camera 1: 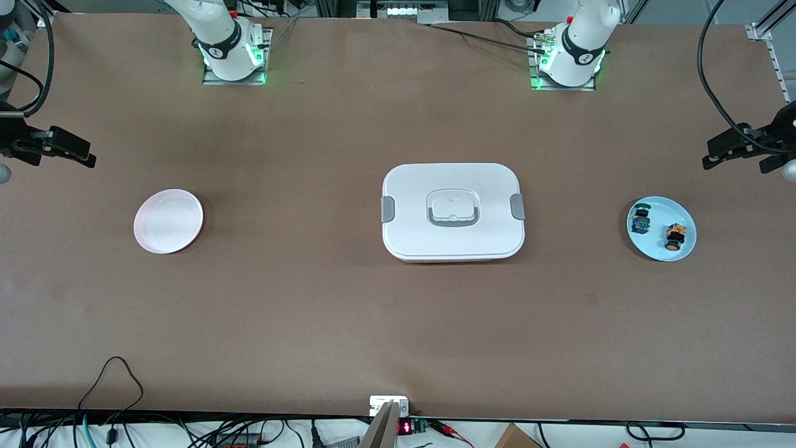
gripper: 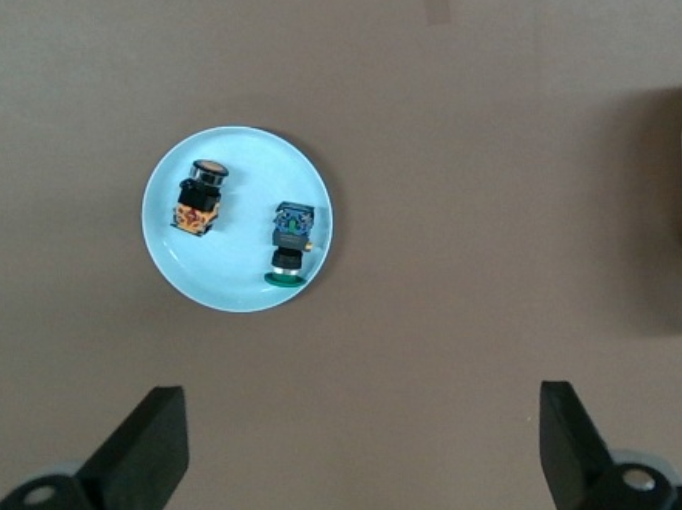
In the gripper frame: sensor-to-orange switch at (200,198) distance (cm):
56
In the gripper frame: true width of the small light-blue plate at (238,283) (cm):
19
